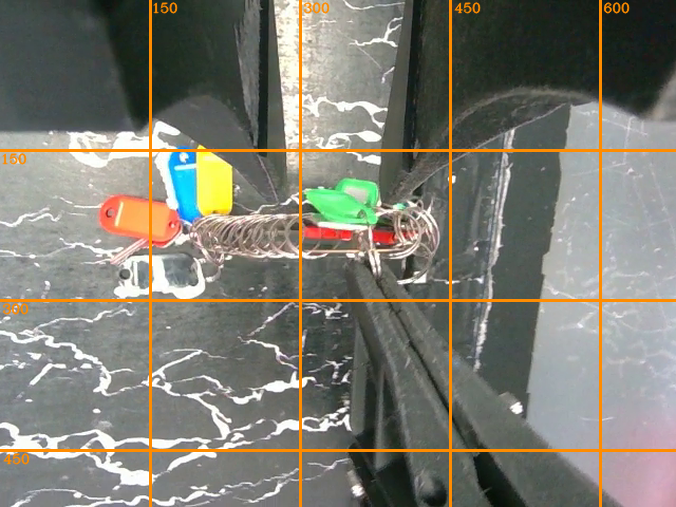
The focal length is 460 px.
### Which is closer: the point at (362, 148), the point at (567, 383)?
point at (362, 148)

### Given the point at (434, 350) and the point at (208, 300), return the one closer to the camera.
point at (434, 350)

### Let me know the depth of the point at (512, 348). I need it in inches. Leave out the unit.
15.2

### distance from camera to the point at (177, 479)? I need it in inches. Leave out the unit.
12.3

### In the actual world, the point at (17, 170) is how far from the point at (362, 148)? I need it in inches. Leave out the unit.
8.1

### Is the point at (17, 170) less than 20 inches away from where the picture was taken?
yes

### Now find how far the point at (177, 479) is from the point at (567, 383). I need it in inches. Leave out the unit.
13.2

